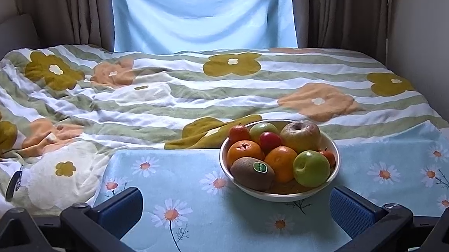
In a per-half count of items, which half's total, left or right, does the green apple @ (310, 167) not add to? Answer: left
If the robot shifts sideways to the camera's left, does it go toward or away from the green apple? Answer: away from
